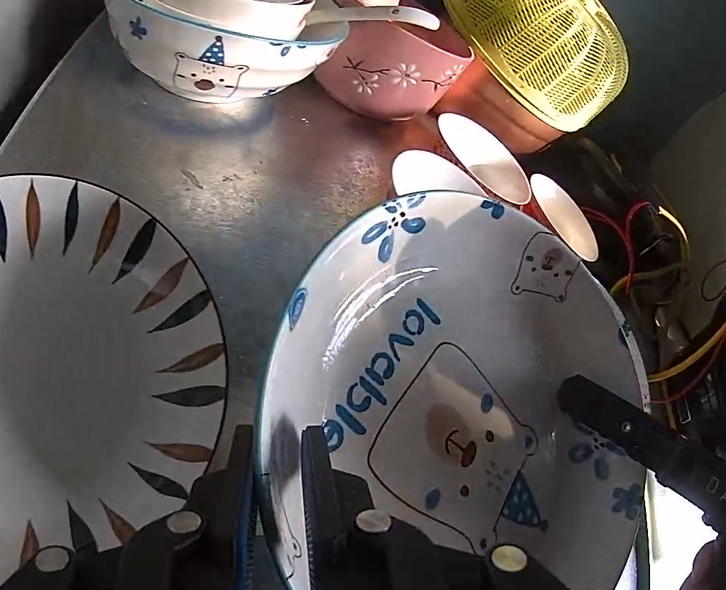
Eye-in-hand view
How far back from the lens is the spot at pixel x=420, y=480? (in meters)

0.145m.

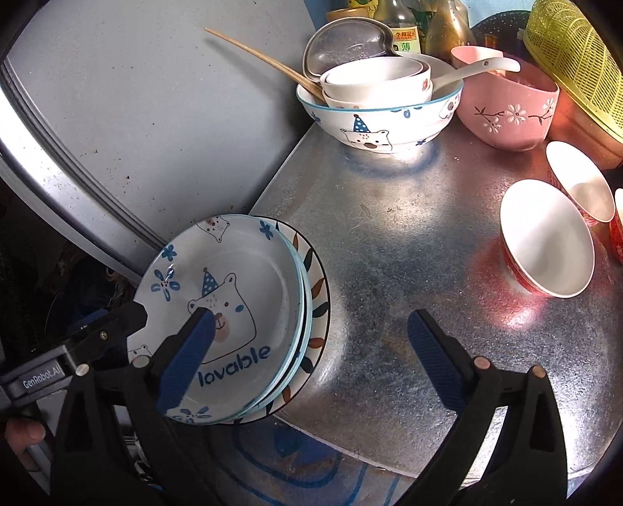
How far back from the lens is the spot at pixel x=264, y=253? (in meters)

0.204m.

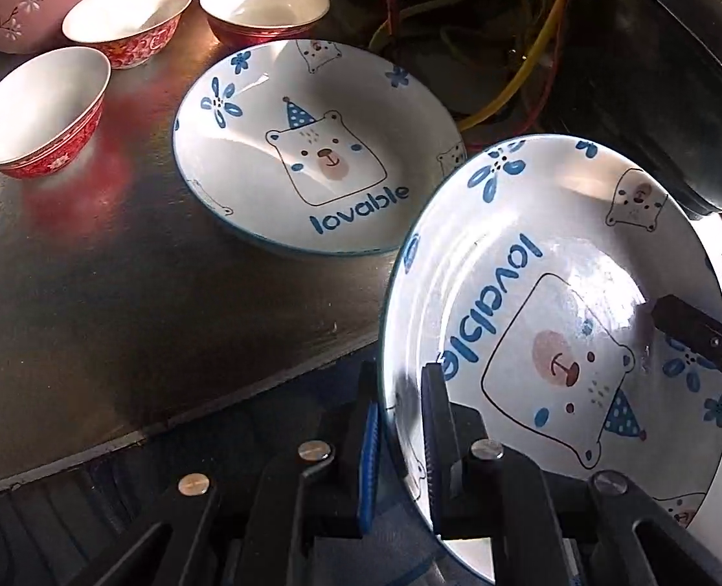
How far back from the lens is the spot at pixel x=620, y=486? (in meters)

0.059m.

